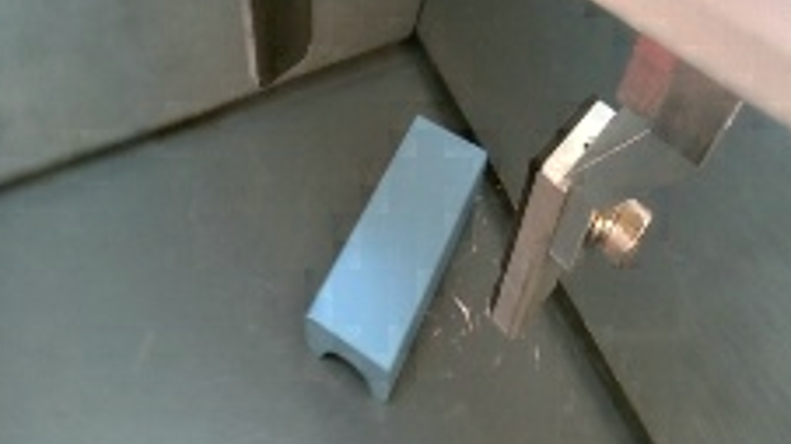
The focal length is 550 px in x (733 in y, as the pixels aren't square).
(1) Width of the block please.
Solution: About 3.8 centimetres, judging by the image.
(2) How far into the scene is the block, counting from the camera?
Solution: Maybe 22.3 centimetres.
